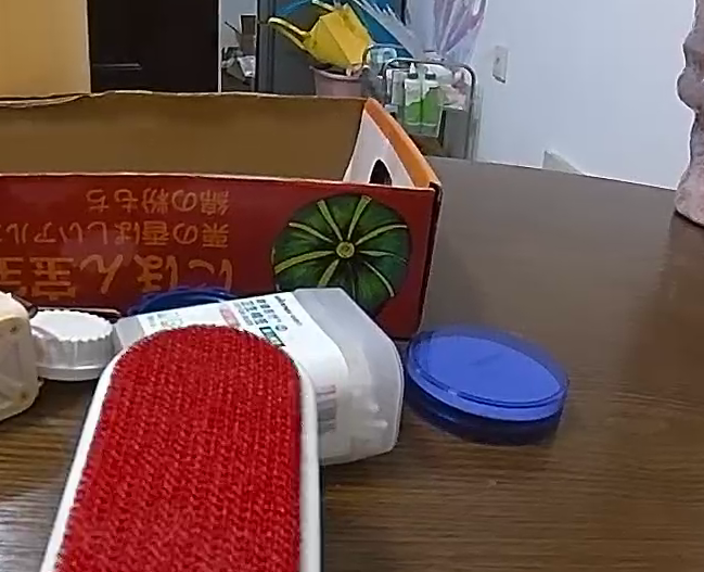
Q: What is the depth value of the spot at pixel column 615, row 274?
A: Close to 49.5 centimetres.
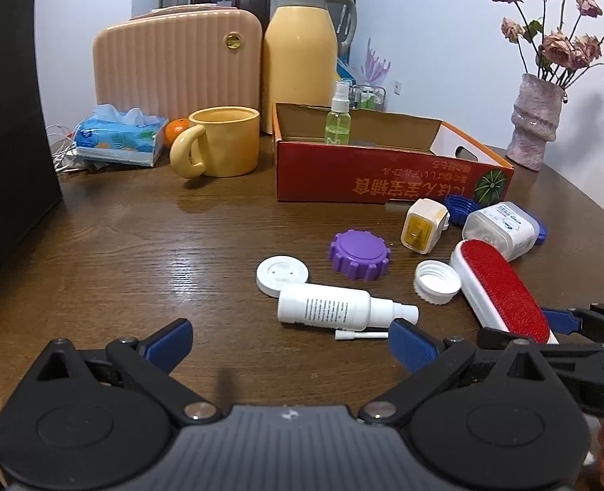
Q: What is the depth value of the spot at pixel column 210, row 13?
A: Close to 37.5 centimetres.
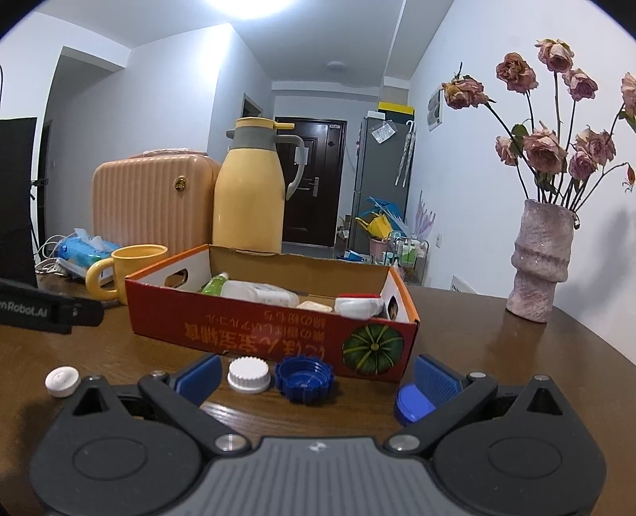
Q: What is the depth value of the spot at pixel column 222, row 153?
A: Close to 281.1 centimetres.
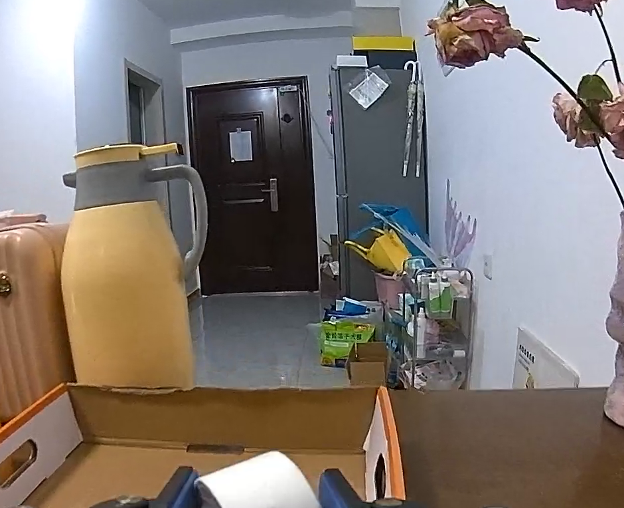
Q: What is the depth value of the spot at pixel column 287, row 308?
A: Close to 430.7 centimetres.
